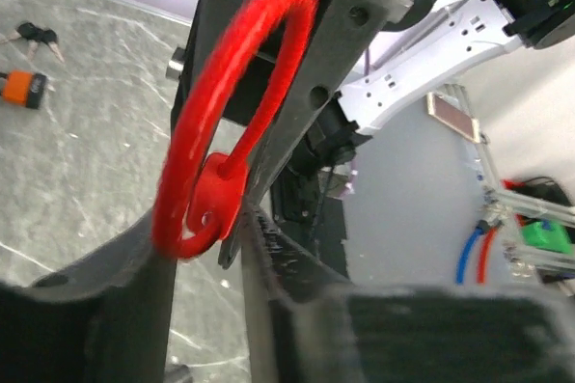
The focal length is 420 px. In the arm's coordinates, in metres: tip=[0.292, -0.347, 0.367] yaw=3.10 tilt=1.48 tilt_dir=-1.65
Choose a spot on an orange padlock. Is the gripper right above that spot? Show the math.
Orange padlock: pixel (19, 89)
Where the gripper would land: (85, 345)
Error right in the image ≈ -0.133 m
Error up in the image ≈ 0.271 m
Image right, in the arm's axes = (cos(yaw), sin(yaw)) = (cos(3.10), sin(3.10)) = (-0.999, 0.042)
Image up, in the arm's axes = (-sin(yaw), cos(yaw)) = (-0.042, -0.999)
Move = error right × image right + error up × image up = -0.133 × (-0.999, 0.042) + 0.271 × (-0.042, -0.999) = (0.121, -0.276) m
New position = tip + move = (0.292, -0.347) + (0.121, -0.276) = (0.413, -0.623) m
Distance to move = √(0.121² + (-0.276)²) = 0.301 m
Lined up (within 0.02 m)? 0.301 ≥ 0.02, so no
